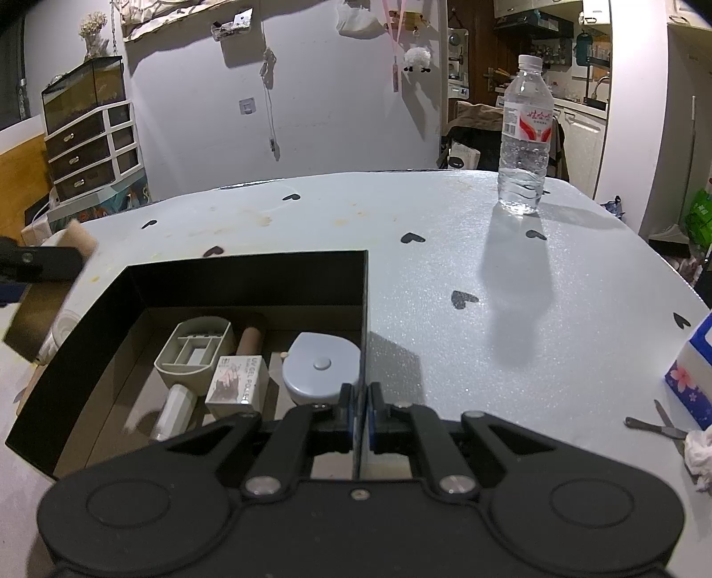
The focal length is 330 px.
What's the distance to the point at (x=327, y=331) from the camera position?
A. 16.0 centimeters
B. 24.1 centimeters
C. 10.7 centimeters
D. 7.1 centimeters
B.
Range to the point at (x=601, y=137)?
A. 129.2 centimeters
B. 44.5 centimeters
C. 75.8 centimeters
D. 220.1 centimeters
A.
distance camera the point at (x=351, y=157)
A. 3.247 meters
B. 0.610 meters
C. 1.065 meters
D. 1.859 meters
C.
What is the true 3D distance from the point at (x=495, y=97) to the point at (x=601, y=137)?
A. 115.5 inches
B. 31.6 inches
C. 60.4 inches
C.
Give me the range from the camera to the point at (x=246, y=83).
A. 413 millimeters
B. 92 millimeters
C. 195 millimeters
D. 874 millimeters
D.
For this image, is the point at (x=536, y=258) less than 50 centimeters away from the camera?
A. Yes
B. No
A.
